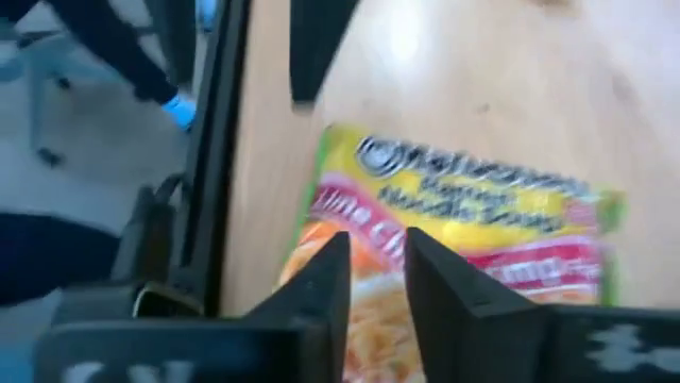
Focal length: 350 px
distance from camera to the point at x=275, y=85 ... 0.209 meters
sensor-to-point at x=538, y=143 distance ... 0.186 meters
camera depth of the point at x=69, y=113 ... 1.152 meters
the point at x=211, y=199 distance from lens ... 0.170 meters
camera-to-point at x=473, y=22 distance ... 0.233 meters
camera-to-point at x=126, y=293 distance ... 0.099 meters
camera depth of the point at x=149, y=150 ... 1.090 meters
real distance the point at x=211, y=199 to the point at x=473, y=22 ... 0.204 meters
